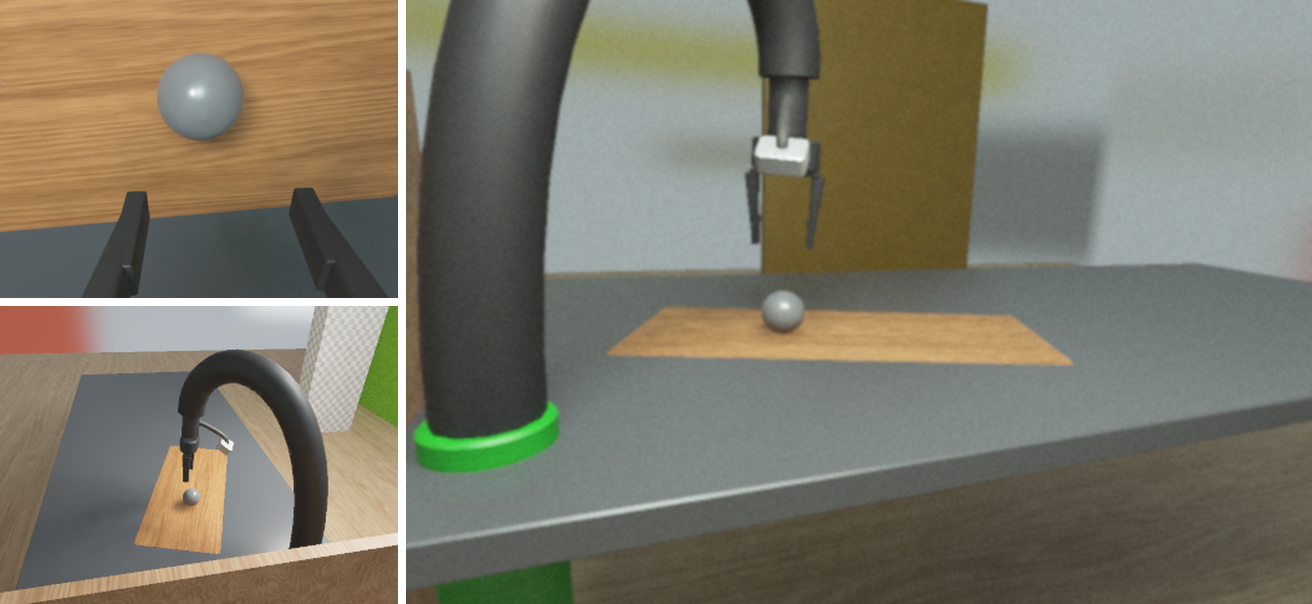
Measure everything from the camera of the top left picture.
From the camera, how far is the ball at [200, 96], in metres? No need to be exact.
0.17 m
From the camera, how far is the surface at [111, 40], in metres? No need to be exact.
0.20 m
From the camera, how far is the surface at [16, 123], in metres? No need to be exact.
0.23 m
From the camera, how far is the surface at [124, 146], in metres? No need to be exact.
0.25 m
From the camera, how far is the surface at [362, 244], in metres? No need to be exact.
0.34 m
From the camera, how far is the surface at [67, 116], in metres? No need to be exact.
0.23 m
